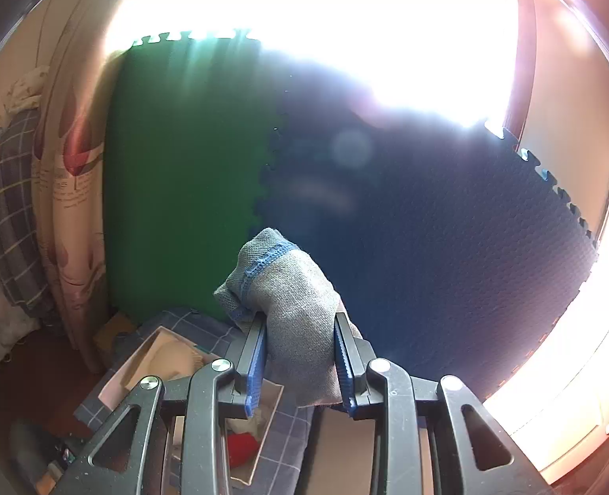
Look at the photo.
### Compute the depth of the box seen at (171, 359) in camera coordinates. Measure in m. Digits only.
0.375

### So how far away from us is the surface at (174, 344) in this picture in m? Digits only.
0.408

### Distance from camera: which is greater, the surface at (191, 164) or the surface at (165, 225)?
surface at (165, 225)

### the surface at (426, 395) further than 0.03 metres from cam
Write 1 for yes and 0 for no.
1

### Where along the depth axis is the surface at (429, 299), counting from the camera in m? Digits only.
0.512

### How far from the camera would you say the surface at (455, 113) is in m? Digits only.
0.336

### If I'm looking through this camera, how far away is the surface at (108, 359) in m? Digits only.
0.604

